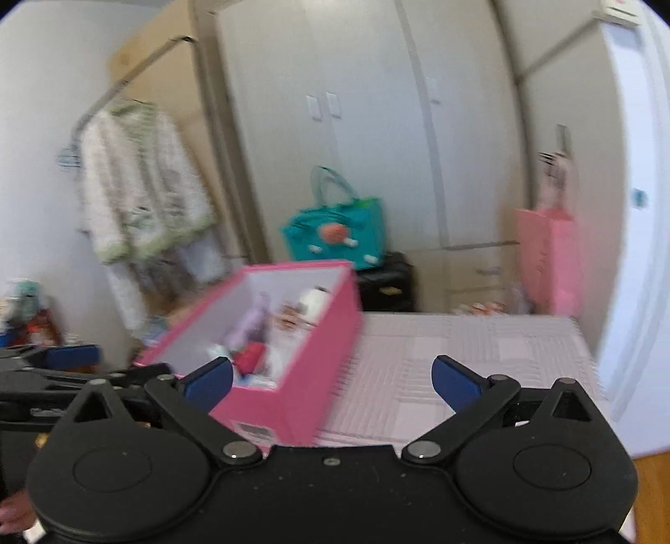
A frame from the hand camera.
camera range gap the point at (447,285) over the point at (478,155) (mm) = 252
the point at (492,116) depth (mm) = 874
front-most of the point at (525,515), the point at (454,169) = point at (525,515)
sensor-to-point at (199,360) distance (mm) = 432
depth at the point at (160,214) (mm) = 1100
